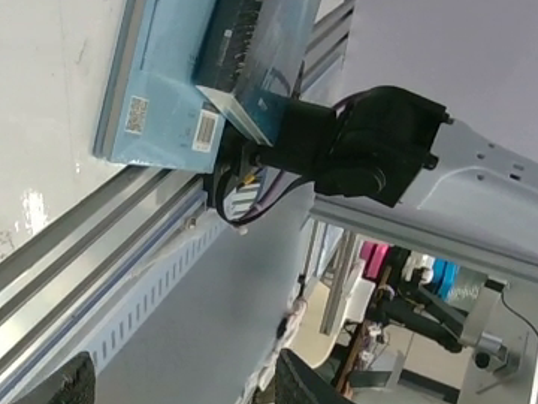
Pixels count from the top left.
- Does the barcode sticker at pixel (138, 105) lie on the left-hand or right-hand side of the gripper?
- left
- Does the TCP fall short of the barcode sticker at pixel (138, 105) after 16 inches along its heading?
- nope
